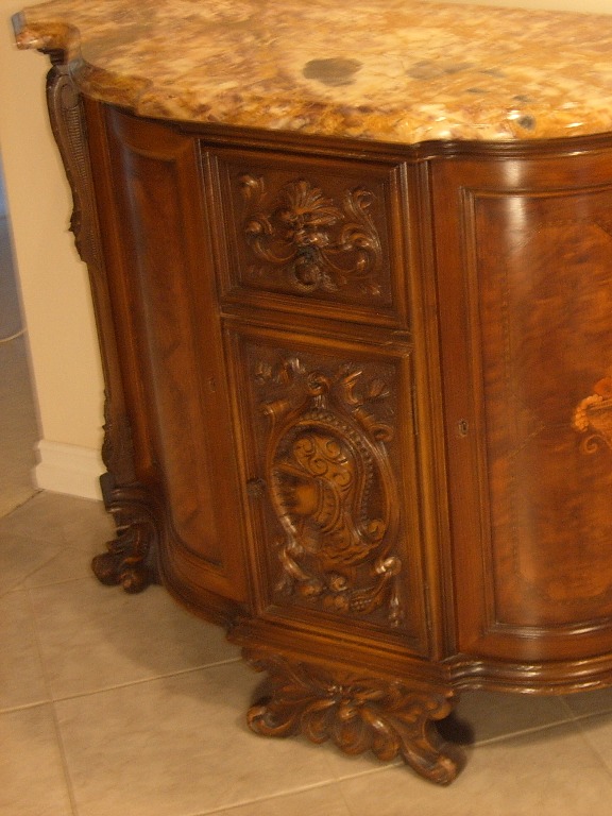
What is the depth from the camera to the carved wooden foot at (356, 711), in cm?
229.3
